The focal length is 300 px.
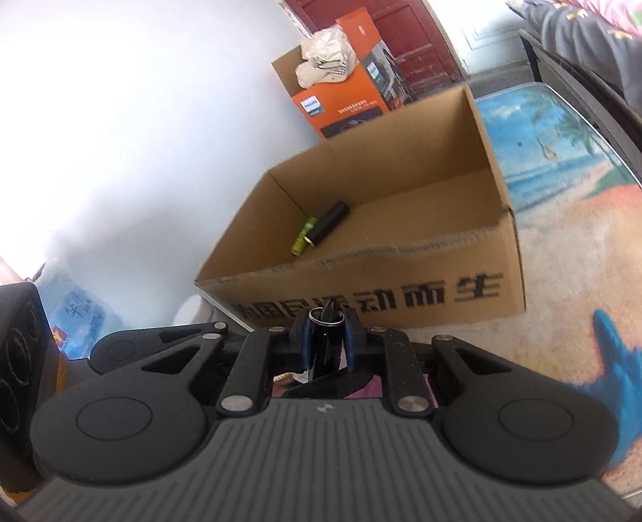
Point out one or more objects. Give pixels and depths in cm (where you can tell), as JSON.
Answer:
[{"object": "metal ring", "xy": [327, 317]}, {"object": "black cylinder", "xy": [331, 223], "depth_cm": 42.8}, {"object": "orange carton", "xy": [345, 105], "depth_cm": 127.2}, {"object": "open cardboard box", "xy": [361, 289], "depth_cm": 22.2}]

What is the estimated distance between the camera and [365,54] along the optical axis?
1.121 meters

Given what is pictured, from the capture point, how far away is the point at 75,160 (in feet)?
2.134

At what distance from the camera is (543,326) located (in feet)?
0.584

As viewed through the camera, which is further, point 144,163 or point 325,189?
point 144,163

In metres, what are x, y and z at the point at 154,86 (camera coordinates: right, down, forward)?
(-0.639, -0.601, 0.878)

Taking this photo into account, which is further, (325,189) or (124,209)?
(124,209)

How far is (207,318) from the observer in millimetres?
283

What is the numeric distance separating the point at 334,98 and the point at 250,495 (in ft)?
4.677

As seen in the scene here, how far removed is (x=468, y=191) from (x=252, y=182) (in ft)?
3.366

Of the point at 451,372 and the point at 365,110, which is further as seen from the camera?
the point at 365,110

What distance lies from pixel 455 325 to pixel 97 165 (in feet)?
3.288

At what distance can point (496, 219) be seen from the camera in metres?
0.272

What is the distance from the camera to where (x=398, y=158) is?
362 mm

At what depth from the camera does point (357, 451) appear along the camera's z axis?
0.044 m

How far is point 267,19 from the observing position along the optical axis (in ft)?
4.708

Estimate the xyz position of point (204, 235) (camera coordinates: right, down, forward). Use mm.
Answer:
(-425, -39, 1007)

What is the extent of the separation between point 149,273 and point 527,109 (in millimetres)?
1029
